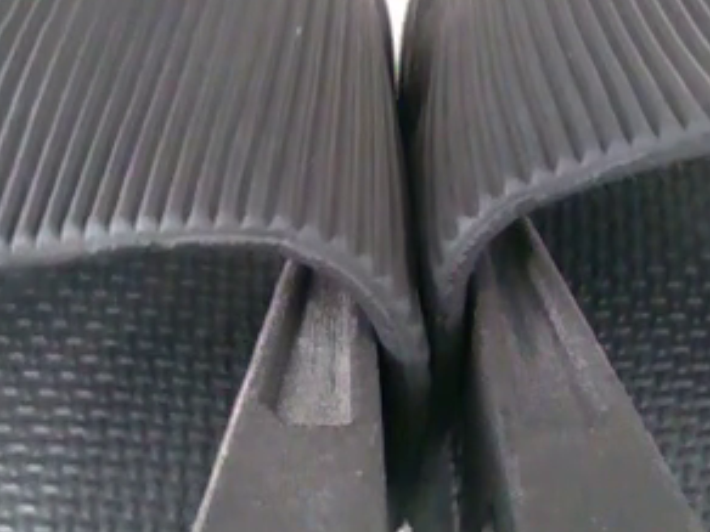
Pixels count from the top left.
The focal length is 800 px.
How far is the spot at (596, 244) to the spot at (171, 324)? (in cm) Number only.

6.4

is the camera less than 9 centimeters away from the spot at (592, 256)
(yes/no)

No

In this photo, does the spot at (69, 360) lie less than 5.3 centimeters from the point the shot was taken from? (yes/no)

No

